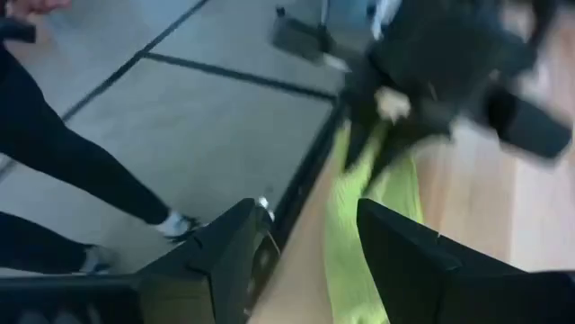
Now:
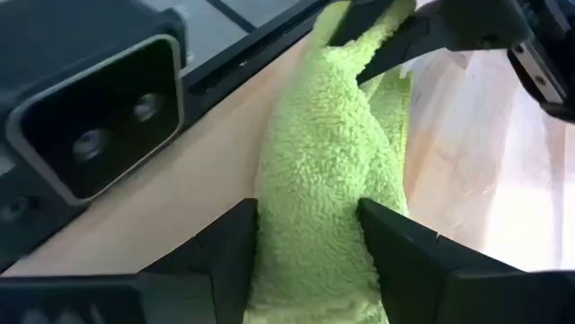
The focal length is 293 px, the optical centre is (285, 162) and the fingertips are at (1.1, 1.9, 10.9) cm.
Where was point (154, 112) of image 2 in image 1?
[268, 260]
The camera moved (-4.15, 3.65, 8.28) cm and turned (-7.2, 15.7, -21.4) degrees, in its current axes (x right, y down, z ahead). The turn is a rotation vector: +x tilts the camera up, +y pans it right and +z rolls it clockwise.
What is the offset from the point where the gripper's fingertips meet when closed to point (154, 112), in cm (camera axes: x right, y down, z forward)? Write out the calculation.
In image 1: (268, 260)
Lens distortion: small
Corrected for the turn = (268, 260) rotated by (7.2, -15.7, 21.4) degrees = (158, 198)
Disparity in y = 198 − 112 = 86 px
Pixels from centre = 198 − 162 = 36 px
Depth = (focal length × move down − pixels from centre × move ahead) / disparity = (293 × 3.65 − 36 × 8.28) / 86 = (1069.45 − 298.08) / 86 = 771.37 / 86 = 9.0 cm
Right of the camera = (x − centre x) × depth / focal length = (154 − 285) × 9.0 / 293 = -4.0 cm
Down from the camera = (y − centre y) × depth / focal length = (112 − 162) × 9.0 / 293 = -1.5 cm
From the fingertips = (right, down, depth) − fingertips = (-4.0, -1.5, 9.0) − (1.1, 1.9, 10.9) = (-5.1, -3.4, -1.9) cm
Between the fingers? no
